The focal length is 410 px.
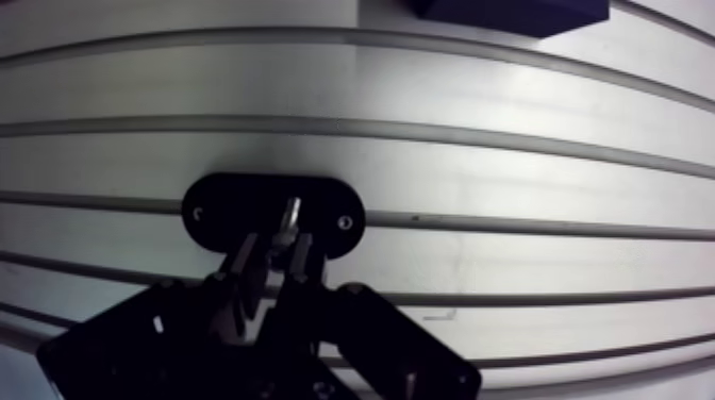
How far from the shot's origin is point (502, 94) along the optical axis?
210mm

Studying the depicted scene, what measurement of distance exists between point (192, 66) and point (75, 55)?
0.295 ft

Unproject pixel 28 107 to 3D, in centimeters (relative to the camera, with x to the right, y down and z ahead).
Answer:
(-22.3, -7.1, 20.7)

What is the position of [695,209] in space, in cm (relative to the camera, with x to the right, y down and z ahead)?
(25.8, -0.2, 22.8)

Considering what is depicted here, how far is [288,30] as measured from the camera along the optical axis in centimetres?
20.6

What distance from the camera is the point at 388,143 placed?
0.218 m

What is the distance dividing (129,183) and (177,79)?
71 mm

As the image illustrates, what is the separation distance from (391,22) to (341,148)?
74 mm

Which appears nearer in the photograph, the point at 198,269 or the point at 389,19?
the point at 389,19

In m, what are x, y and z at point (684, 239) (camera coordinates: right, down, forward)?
(0.254, 0.022, 0.236)

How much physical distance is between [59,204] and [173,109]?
11.7 centimetres

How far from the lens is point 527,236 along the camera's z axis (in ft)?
0.763

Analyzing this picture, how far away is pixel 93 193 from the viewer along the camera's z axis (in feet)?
0.732

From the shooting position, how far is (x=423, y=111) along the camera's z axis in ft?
0.699

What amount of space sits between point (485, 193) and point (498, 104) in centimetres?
5.1

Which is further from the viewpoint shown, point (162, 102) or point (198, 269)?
point (198, 269)

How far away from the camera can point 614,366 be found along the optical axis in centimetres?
26.3

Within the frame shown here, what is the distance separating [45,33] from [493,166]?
300 mm

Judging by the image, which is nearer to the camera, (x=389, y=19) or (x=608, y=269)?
(x=389, y=19)

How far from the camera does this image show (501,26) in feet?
0.617

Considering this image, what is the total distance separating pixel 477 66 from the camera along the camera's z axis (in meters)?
0.206
